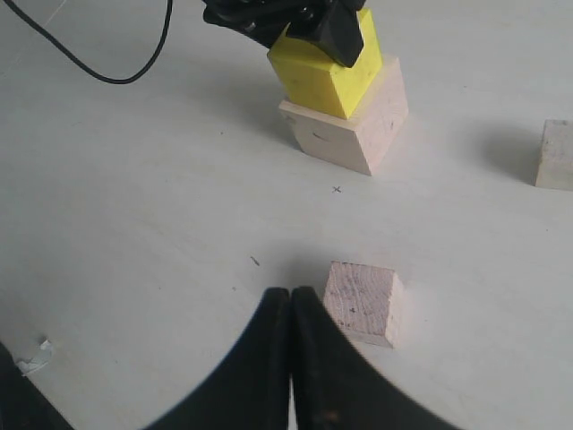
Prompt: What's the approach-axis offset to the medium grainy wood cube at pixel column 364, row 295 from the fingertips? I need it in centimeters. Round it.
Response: 18 cm

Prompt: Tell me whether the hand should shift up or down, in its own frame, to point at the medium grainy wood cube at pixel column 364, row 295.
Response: down

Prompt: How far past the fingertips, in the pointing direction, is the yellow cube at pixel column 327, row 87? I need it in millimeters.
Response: 243 mm

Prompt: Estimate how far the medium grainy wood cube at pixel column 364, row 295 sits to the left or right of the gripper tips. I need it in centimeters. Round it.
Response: 6 cm to the right

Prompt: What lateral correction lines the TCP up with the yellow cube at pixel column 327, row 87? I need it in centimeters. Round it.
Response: 3 cm to the right

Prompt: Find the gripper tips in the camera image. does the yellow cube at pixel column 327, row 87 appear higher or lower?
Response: higher

